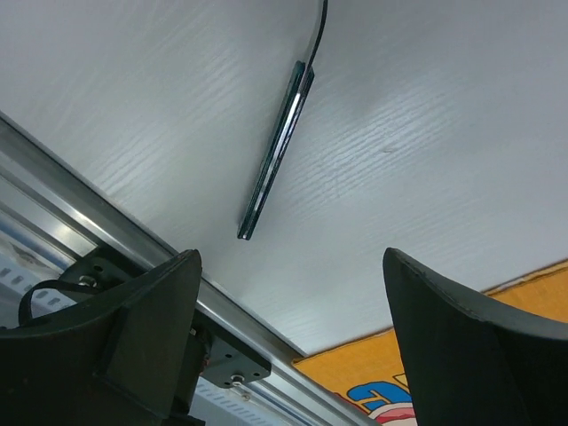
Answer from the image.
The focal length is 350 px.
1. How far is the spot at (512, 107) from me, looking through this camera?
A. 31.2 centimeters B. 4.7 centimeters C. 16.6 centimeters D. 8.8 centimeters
C.
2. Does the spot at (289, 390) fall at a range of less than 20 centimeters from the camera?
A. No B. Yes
A.
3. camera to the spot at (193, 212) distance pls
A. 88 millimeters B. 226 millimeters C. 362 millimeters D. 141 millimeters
B.
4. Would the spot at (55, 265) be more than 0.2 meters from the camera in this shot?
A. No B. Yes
B.
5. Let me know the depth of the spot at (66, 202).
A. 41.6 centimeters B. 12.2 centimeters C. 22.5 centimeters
C.
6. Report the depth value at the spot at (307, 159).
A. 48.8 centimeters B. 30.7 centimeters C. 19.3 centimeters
C.
